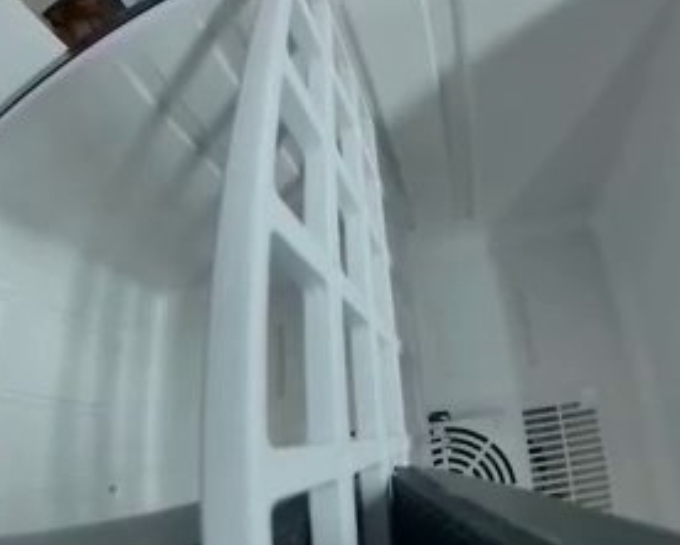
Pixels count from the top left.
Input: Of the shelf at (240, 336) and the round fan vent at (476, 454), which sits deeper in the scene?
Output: The round fan vent
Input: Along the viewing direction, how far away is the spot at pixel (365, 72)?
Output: ~0.146 m
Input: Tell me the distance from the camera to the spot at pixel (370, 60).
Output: ~0.141 m
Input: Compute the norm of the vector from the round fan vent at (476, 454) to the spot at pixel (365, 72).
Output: ~0.218 m
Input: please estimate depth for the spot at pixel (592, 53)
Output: ~0.126 m
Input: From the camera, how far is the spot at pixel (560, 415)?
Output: ~0.197 m
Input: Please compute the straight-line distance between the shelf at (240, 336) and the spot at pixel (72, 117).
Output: ~0.183 m
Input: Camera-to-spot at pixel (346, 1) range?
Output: ~0.119 m
